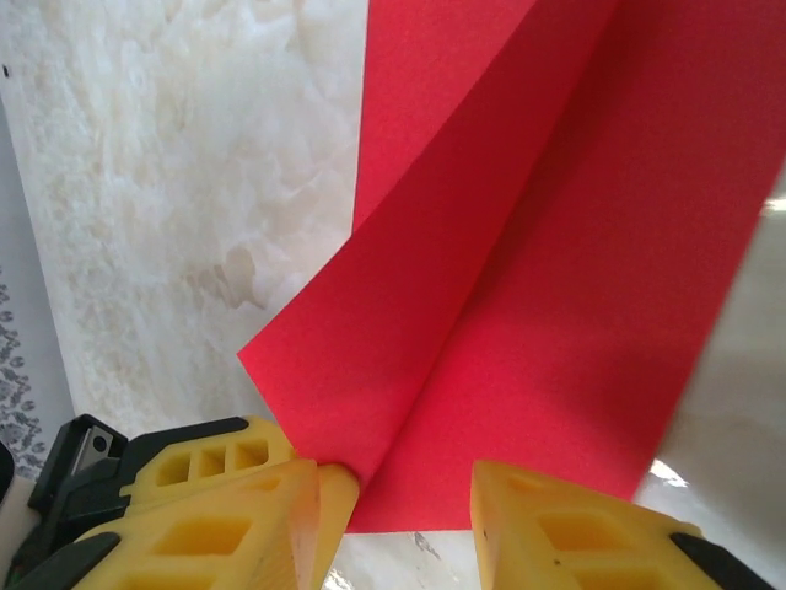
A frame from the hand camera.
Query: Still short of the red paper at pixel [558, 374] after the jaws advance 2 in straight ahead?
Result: no
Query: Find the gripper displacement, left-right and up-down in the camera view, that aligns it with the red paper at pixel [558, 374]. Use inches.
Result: right by 1.4 in and up by 0.5 in
